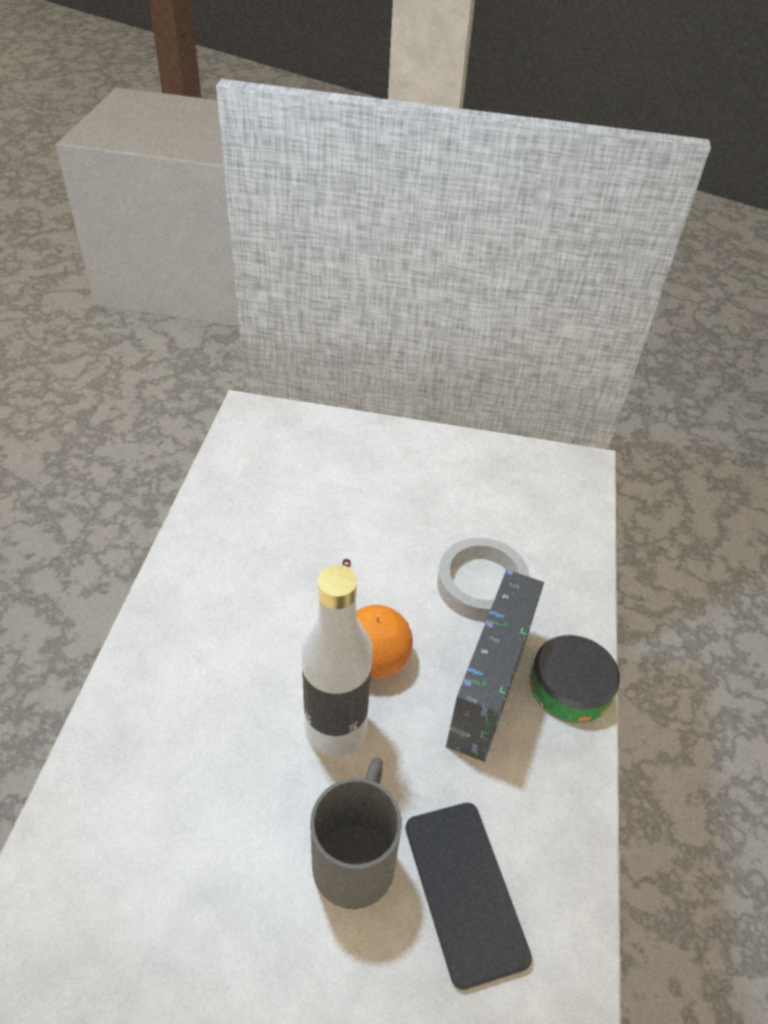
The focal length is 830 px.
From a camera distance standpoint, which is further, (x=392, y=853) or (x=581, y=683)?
(x=581, y=683)

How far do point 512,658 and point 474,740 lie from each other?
0.278 feet

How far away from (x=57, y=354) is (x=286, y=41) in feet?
7.744

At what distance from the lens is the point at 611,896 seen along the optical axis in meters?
0.708

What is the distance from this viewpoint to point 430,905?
27.13 inches

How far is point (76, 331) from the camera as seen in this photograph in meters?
2.557

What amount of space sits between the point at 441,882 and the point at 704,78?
332.8cm

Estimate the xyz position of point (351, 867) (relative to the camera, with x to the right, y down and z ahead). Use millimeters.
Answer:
(-24, 266, 623)

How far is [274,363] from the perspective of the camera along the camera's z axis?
120.6 cm

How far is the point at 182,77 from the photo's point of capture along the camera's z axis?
2.639 meters

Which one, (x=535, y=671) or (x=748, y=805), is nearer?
(x=535, y=671)

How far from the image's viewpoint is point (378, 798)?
0.680 meters

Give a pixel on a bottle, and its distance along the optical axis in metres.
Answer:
(336, 667), 0.675 metres

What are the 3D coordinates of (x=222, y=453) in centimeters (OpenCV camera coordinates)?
(-20.4, -7.4, 105.1)

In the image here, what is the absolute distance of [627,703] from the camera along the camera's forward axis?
176.8 centimetres

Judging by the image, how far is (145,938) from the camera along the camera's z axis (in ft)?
2.194

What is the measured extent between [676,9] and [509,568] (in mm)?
2989

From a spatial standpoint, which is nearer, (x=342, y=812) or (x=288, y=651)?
(x=342, y=812)
